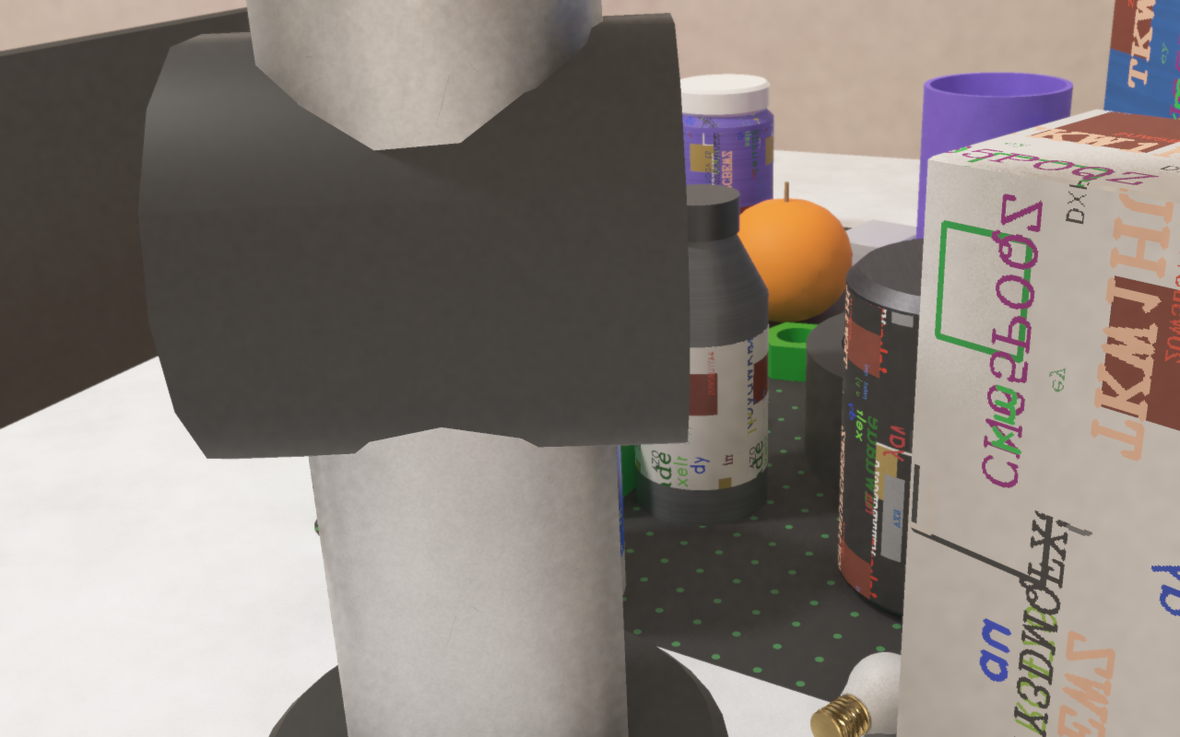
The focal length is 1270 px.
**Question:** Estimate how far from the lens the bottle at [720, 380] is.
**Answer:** 45.1 centimetres

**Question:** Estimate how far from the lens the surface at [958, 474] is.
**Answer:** 29.9 centimetres

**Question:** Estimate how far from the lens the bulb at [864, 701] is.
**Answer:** 34.6 centimetres

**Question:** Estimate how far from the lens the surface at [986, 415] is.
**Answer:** 28.8 centimetres

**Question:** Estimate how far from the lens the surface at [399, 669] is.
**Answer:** 26.9 centimetres

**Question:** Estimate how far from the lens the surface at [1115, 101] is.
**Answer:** 39.2 centimetres

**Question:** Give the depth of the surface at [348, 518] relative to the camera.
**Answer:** 26.2 centimetres

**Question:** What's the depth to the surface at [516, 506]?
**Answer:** 25.4 centimetres

